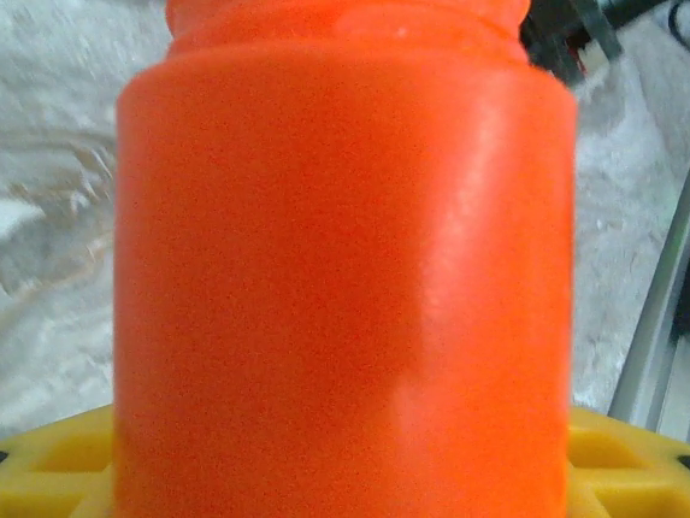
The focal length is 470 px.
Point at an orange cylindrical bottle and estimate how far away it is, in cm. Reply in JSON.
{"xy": [347, 145], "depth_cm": 4.4}
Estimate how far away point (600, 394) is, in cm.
27.4
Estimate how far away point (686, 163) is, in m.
0.414
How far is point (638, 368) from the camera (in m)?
0.294
